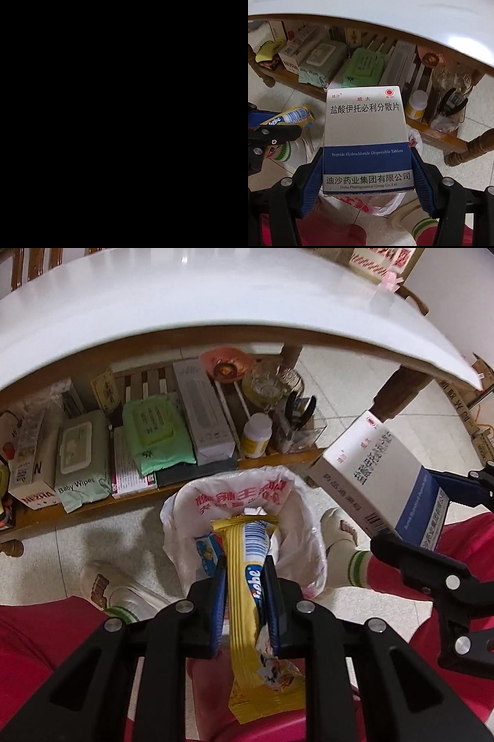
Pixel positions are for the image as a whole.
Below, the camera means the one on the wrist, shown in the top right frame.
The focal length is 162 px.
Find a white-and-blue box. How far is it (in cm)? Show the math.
Pixel: (365, 136)
Edges: (323, 142), (408, 139)
Span in the image = √((408 − 323)² + (142 − 139)²) = 85 px
True span ≈ 5.9 cm
Distance from the camera = focal length × true span / span in the image = 162 × 5.9 / 85 = 11.2 cm
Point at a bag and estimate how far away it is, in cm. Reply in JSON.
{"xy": [384, 202], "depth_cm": 32.8}
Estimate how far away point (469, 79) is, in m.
0.45
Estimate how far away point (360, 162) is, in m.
0.10
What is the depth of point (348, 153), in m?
0.10
